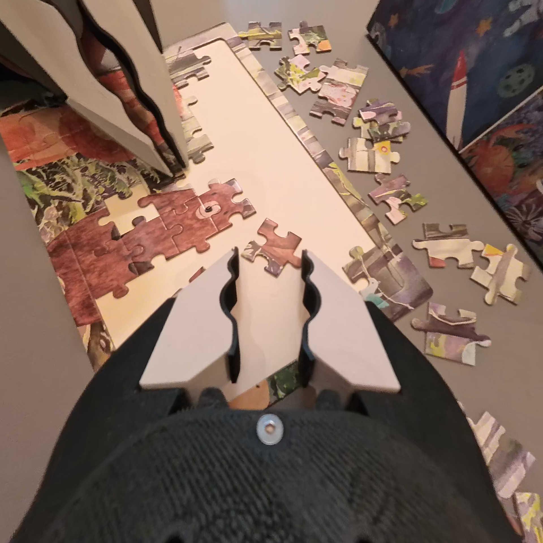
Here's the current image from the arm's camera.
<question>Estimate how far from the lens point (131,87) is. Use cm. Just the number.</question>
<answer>17.4</answer>
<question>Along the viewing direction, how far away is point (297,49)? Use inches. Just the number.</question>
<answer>8.3</answer>
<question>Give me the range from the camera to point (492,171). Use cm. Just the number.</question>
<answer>16.8</answer>
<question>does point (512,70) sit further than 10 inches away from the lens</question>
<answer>No.</answer>
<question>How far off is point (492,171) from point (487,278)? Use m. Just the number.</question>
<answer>0.080</answer>
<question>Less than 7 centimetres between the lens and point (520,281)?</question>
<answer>No.</answer>
